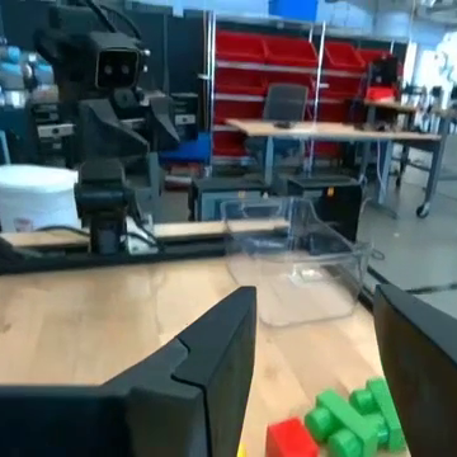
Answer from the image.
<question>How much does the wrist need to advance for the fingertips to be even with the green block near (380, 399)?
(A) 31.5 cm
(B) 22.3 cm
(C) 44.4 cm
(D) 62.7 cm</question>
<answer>B</answer>
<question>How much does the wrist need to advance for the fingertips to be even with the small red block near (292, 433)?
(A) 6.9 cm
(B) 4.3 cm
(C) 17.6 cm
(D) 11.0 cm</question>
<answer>C</answer>
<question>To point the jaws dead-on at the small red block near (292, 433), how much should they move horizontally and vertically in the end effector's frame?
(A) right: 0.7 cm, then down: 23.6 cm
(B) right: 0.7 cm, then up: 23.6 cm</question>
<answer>A</answer>
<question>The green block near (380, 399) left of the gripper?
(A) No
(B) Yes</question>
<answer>A</answer>
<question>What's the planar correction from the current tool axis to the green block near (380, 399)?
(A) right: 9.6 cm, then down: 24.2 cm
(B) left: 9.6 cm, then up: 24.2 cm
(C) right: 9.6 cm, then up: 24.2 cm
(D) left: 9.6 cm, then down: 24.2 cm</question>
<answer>A</answer>
